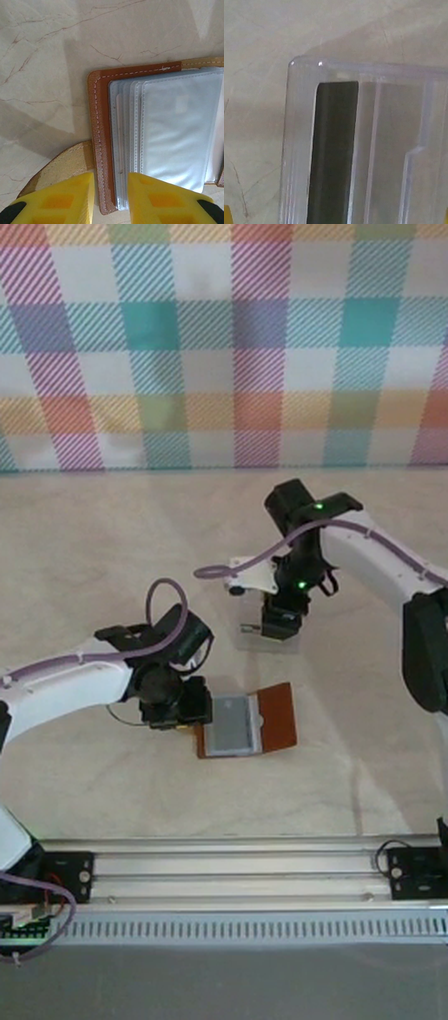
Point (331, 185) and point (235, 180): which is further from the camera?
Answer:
point (235, 180)
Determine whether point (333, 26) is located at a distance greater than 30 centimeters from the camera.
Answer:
No
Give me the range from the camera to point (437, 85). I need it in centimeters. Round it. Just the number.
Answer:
15
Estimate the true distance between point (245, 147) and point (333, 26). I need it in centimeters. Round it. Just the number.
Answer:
7
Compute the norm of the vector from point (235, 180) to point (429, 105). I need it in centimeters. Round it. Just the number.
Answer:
10
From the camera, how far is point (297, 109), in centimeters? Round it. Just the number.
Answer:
16
